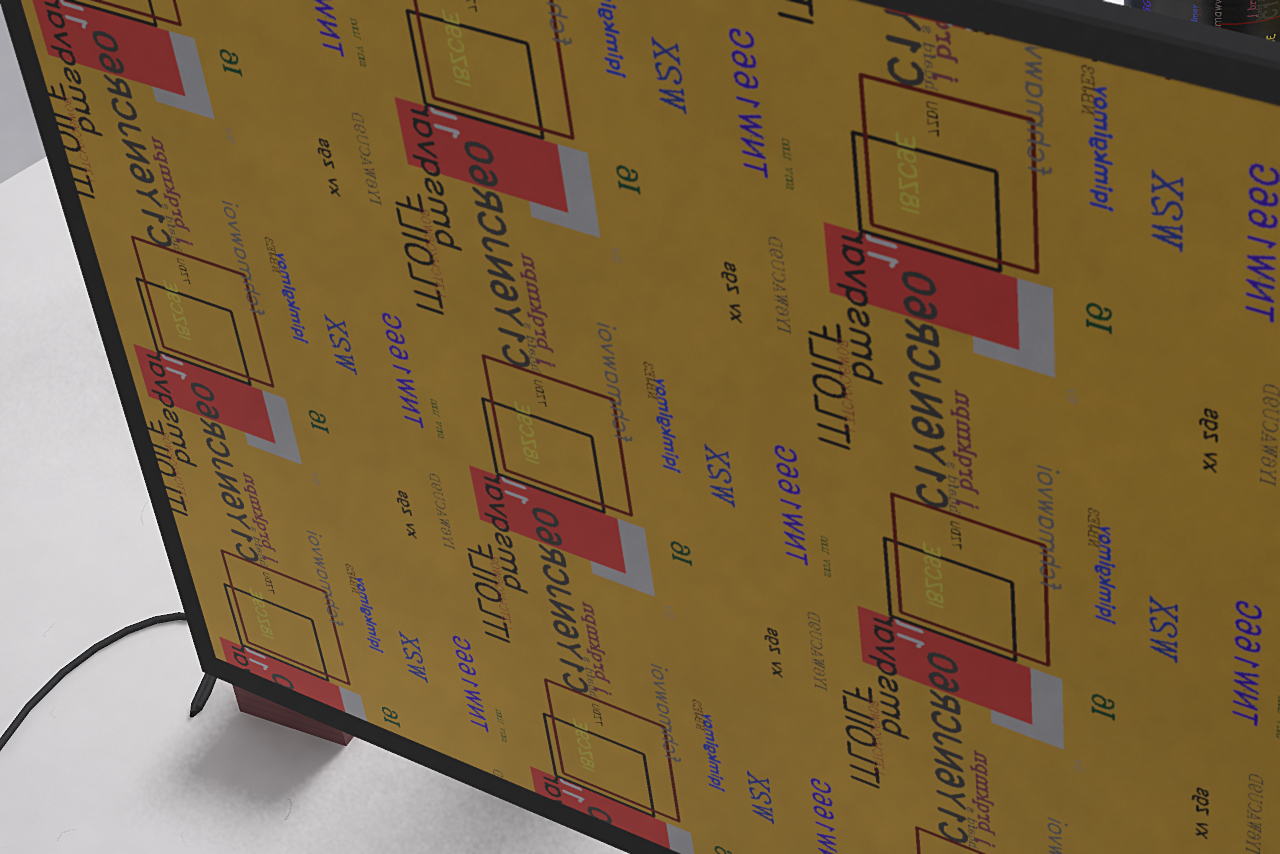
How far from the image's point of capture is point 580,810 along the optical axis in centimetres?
83.1

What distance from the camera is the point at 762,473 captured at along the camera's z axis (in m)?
0.689

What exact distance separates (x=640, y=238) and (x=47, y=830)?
0.481 metres

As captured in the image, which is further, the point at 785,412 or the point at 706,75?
the point at 785,412

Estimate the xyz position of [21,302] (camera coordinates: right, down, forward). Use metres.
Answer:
(-0.276, -0.056, 1.290)

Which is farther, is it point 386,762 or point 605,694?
point 386,762

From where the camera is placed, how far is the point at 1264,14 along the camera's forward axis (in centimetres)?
120.5

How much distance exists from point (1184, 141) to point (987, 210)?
53 millimetres

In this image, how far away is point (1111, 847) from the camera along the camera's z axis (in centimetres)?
70.3

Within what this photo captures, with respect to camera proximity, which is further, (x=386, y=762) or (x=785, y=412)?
(x=386, y=762)

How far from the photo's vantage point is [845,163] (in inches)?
24.00

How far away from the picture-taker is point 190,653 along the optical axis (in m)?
1.109

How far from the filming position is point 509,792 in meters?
0.848

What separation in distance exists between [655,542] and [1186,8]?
567 millimetres

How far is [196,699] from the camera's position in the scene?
108.6 centimetres

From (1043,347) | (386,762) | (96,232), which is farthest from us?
(386,762)

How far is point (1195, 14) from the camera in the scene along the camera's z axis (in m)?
1.209

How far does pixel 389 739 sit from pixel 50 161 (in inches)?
8.10

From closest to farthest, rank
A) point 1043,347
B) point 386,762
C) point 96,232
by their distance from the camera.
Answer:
point 1043,347 < point 96,232 < point 386,762

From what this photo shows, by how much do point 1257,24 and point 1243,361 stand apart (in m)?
0.659

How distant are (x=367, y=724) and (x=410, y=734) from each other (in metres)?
0.018

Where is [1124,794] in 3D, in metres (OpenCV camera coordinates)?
(0.115, 0.087, 0.688)

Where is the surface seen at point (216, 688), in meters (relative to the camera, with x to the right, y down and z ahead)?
(-0.160, 0.099, 1.093)
